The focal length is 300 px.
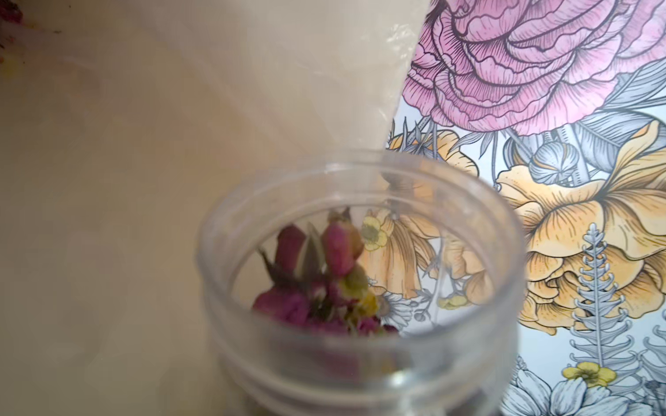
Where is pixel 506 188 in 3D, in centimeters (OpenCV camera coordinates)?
(22.6, -2.4, 36.5)

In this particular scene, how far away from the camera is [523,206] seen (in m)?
0.367

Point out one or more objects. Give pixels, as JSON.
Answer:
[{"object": "lidless clear plastic jar", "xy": [357, 368]}]

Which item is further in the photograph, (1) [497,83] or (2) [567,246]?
(2) [567,246]

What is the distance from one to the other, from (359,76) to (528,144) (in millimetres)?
296

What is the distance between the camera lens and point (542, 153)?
1.084 ft

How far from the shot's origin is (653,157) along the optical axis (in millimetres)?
289

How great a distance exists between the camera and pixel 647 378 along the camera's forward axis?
407 millimetres

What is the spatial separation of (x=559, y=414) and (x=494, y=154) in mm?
478

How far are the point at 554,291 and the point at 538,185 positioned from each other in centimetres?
16.3

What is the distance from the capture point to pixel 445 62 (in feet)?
1.078

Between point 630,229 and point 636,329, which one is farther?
point 636,329

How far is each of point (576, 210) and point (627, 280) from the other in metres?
0.122

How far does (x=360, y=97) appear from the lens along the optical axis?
0.445ft

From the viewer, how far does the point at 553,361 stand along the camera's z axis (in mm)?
457

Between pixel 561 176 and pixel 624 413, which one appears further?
pixel 624 413

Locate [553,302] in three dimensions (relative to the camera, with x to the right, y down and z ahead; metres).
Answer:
(0.327, 0.131, 0.411)

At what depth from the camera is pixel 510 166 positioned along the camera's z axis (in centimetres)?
35.1
